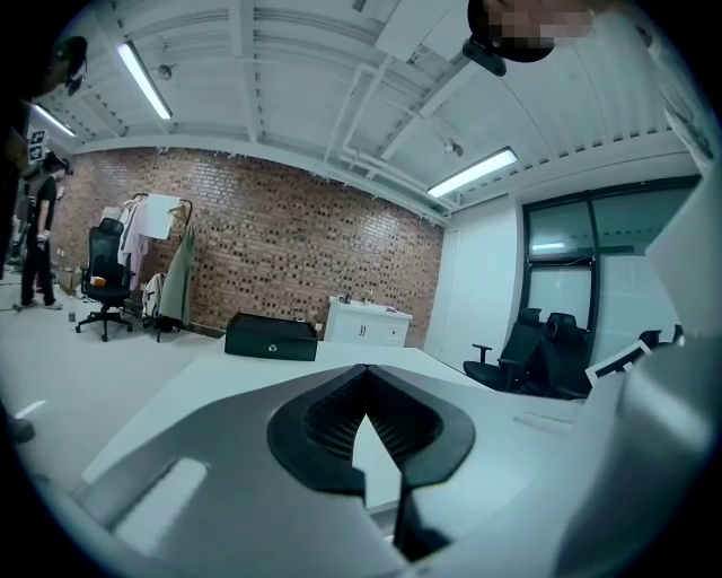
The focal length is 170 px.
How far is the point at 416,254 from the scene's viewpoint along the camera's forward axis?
9.140ft

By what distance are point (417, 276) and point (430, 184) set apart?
1546 millimetres

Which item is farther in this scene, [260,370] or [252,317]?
[252,317]

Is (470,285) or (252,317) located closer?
(252,317)

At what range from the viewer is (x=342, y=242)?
7.585 feet

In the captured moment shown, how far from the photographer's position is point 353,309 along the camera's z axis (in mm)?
1888

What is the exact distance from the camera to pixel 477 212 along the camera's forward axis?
92.30 inches

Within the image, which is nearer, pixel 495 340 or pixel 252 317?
pixel 252 317

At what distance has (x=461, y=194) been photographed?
8.188 ft

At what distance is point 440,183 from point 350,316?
6.558ft

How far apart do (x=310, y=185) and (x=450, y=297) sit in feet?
8.979

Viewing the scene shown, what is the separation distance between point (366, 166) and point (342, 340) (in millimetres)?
2253

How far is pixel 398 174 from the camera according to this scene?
2060mm

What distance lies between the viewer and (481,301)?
6.866 ft

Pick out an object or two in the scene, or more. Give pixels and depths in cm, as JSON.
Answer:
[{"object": "black box", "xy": [271, 336], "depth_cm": 38.9}]

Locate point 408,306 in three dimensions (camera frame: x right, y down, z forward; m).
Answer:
(0.750, 0.368, 2.754)

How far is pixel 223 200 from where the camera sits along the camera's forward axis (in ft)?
5.577

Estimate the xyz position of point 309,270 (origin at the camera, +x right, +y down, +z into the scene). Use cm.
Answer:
(-70.9, -18.4, 216.6)
